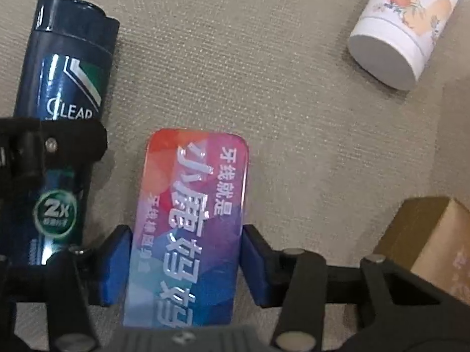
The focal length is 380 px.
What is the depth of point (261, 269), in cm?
9.8
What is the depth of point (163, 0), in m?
0.17
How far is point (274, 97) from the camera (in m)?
0.16
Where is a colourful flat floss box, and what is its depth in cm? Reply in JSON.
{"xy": [190, 219], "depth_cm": 12.3}
